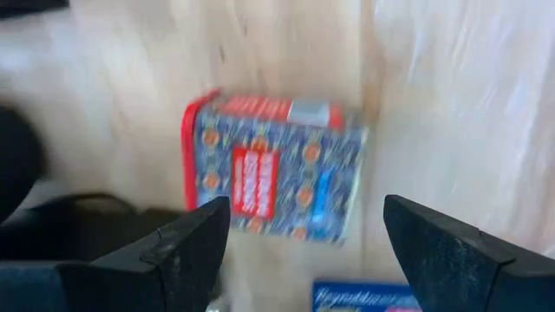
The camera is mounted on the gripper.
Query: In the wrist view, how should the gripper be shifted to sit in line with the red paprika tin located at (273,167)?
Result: Left: 1.3 cm and up: 0.8 cm
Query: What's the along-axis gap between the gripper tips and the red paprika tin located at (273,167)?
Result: About 2.1 cm
